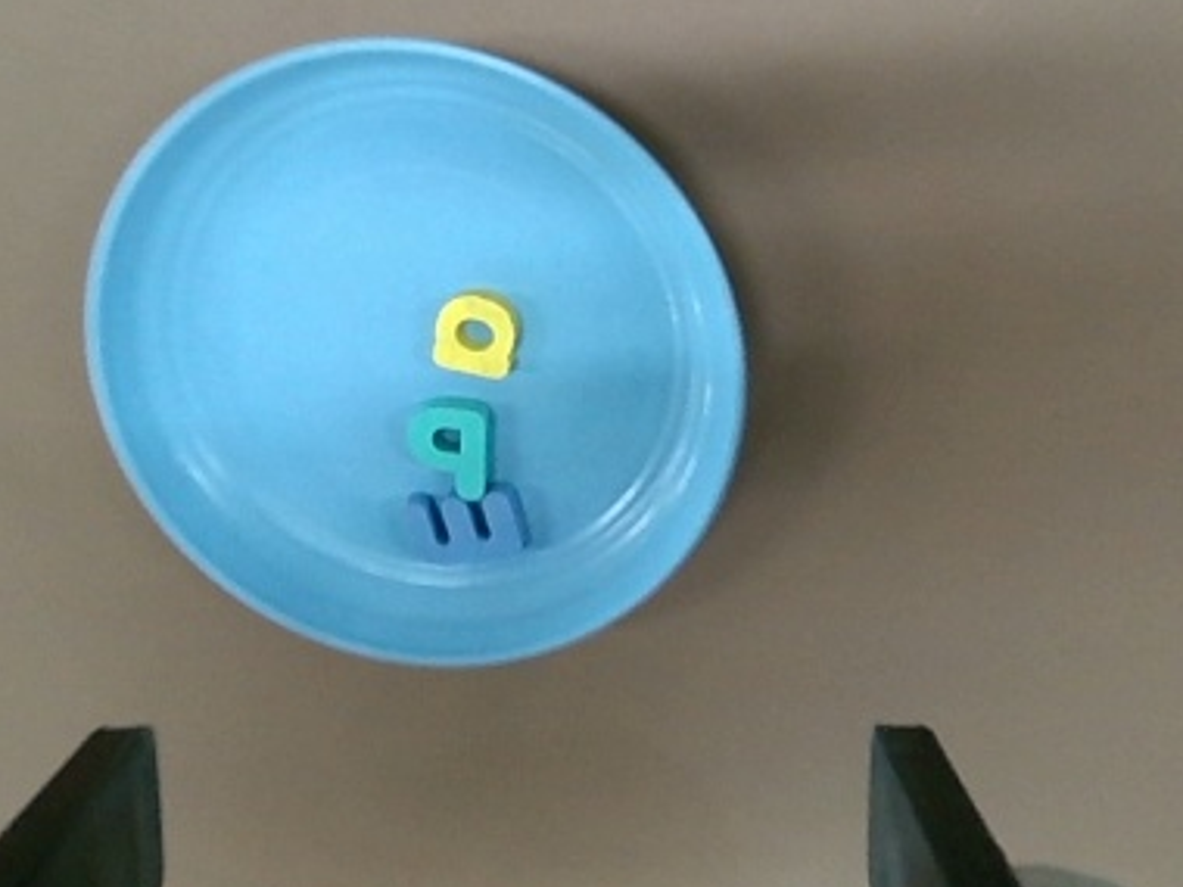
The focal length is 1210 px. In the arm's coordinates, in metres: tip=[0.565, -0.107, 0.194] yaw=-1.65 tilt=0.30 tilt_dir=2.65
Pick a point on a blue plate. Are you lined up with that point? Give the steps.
Blue plate: at (359, 182)
Spot straight below the gripper: (642, 269)
Gap right in the picture ≈ -0.083 m
Gap up in the picture ≈ 0.023 m
Picture right, in the arm's axes = (cos(yaw), sin(yaw)) = (cos(-1.65), sin(-1.65)) = (-0.079, -0.997)
Picture up, in the arm's axes = (-sin(yaw), cos(yaw)) = (0.997, -0.079)
Move = gap right × picture right + gap up × picture up = -0.083 × (-0.079, -0.997) + 0.023 × (0.997, -0.079) = (0.029, 0.081) m
Target = tip + move = (0.565, -0.107) + (0.029, 0.081) = (0.594, -0.026) m
Distance to move = √(0.029² + 0.081²) = 0.086 m
Lined up (within 0.02 m)? 0.086 ≥ 0.02, so no
